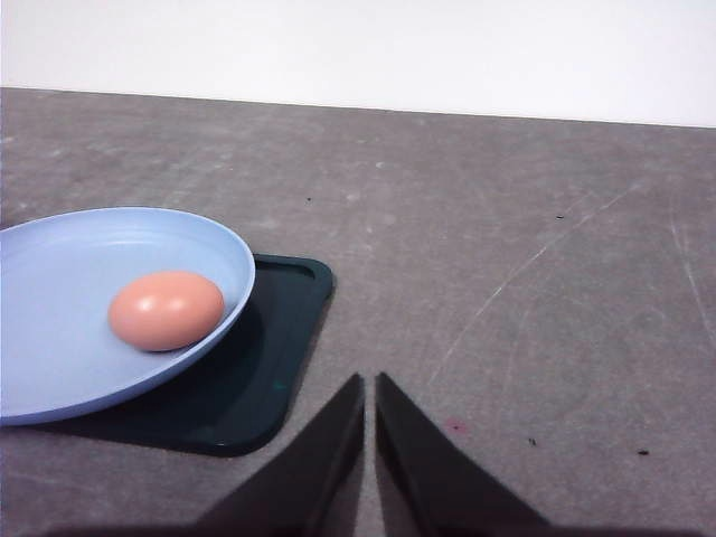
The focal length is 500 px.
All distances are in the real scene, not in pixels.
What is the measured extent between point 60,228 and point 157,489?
222 millimetres

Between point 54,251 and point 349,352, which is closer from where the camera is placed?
point 349,352

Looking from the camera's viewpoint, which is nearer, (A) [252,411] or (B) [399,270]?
(A) [252,411]

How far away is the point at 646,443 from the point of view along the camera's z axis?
0.824ft

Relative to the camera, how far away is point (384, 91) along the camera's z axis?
2.270 feet

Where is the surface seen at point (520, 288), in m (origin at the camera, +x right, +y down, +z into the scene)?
(0.108, 0.015, 0.359)

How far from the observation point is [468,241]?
41.2cm

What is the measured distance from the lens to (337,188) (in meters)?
0.489

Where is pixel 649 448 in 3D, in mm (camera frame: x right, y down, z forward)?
(138, 89, 249)

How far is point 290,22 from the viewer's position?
0.662 meters

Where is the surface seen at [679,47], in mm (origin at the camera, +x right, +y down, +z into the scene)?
(381, -269, 619)

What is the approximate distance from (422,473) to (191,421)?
201 mm

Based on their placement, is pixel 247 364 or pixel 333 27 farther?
pixel 333 27

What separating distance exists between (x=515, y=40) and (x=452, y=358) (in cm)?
49.9

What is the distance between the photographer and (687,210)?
464 millimetres

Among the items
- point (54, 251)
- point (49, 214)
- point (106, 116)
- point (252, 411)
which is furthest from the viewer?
point (106, 116)

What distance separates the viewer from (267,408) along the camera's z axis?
0.255 metres

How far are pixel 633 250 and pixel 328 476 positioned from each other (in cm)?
39.8

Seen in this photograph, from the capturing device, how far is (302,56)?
0.682 m

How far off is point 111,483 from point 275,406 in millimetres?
78

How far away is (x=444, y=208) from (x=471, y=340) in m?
0.177

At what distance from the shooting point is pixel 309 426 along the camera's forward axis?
94mm

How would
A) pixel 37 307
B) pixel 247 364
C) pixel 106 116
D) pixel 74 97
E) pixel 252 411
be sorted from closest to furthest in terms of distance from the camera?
pixel 252 411 → pixel 247 364 → pixel 37 307 → pixel 106 116 → pixel 74 97
